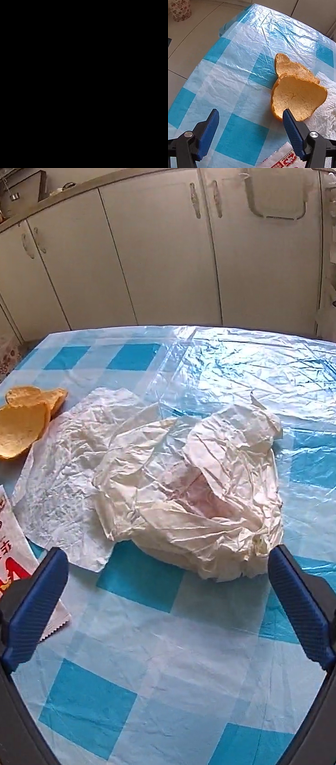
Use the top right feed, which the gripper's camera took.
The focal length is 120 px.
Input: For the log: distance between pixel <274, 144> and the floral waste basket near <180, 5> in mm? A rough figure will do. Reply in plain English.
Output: ~1044mm
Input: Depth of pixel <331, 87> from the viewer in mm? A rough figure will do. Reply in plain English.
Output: 185mm.
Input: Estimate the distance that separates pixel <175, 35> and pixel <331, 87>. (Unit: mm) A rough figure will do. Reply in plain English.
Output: About 981mm.
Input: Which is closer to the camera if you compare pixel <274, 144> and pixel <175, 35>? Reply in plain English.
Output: Pixel <274, 144>, by the look of it.
